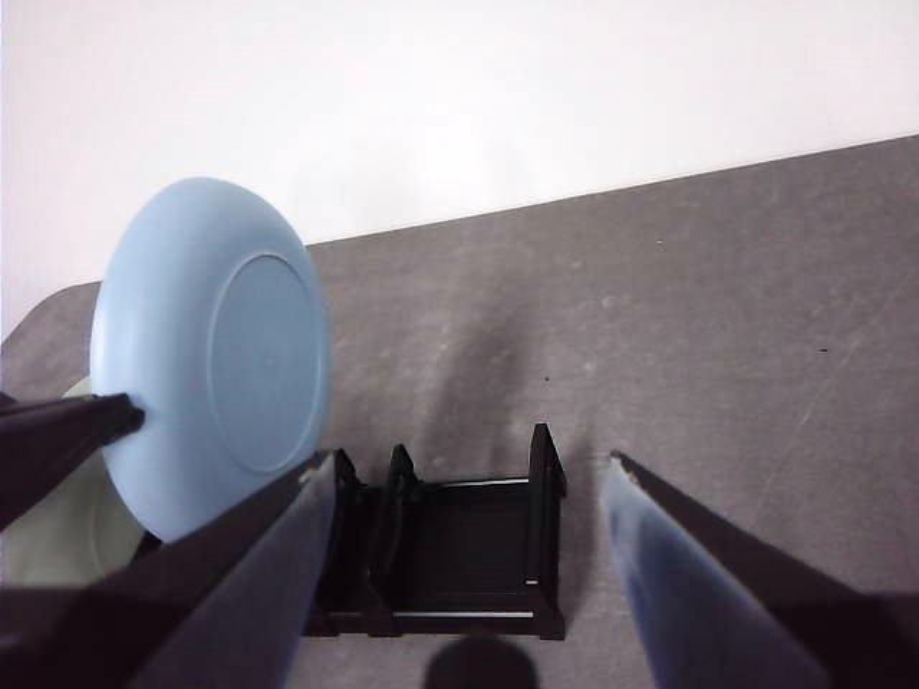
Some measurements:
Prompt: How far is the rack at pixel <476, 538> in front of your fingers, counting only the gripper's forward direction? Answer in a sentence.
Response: Measured along the approach axis, the fingertips are short of the rack at pixel <476, 538> by 0.287 m.

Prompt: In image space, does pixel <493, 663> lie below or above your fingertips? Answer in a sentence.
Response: Pixel <493, 663> appears below the fingertips in the image.

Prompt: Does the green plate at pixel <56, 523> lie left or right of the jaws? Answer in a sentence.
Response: Relative to my fingers, the green plate at pixel <56, 523> is on my left.

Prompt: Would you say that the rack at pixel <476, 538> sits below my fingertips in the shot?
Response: Yes.

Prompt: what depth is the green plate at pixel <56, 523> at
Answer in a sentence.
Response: The camera sees the green plate at pixel <56, 523> at a depth of 0.402 m.

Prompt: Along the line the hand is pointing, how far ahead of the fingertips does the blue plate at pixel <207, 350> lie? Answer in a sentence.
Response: The axial distance from the jaws to the blue plate at pixel <207, 350> is 0.168 m.

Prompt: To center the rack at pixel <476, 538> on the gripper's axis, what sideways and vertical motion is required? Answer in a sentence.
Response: For the TCP to aim directly at the rack at pixel <476, 538>, the required in-plane correction is 0.005 m right and 0.243 m down.

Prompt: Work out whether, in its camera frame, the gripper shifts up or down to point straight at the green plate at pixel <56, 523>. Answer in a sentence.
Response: In the camera picture, the jaws need to travel toward the green plate at pixel <56, 523> by going down.

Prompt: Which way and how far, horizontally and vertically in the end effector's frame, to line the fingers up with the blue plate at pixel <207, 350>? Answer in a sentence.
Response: The sideways and vertical offset from the gripper's axis to the blue plate at pixel <207, 350> is 0.123 m left and 0.042 m down.

